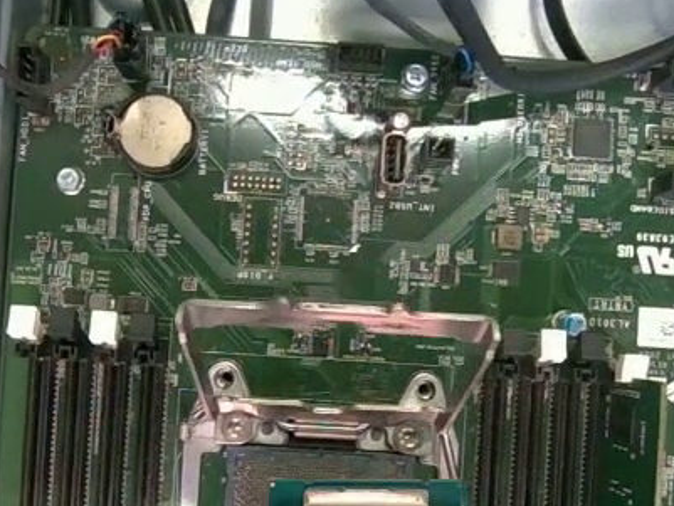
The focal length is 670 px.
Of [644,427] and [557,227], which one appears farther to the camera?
[557,227]

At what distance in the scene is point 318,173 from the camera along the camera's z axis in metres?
0.191

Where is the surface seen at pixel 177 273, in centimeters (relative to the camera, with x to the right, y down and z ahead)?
(-4.5, 0.6, 18.7)

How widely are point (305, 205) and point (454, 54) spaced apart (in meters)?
0.056

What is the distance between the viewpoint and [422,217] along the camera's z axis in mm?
191

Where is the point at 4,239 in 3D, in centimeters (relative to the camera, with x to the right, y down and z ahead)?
(-9.3, -0.4, 18.5)

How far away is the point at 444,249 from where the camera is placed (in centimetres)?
19.0

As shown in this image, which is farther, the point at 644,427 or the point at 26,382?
the point at 26,382

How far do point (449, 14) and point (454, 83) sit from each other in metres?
0.028

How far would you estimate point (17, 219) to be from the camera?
0.612 feet

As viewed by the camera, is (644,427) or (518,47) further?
(518,47)

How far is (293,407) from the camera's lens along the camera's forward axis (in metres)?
0.180

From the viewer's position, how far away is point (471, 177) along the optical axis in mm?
193

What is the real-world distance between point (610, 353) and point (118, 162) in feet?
0.491

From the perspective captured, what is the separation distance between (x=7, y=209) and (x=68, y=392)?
0.054m

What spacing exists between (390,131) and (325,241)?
0.035 metres

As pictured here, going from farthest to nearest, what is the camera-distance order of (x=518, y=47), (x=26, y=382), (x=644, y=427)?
(x=518, y=47) > (x=26, y=382) > (x=644, y=427)

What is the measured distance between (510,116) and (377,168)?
0.136 ft

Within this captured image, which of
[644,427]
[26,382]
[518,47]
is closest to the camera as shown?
[644,427]

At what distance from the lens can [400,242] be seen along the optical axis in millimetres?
190

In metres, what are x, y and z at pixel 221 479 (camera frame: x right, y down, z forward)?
(-0.032, 0.063, 0.179)

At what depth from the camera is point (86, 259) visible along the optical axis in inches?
7.33

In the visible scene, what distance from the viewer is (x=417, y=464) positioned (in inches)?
7.10
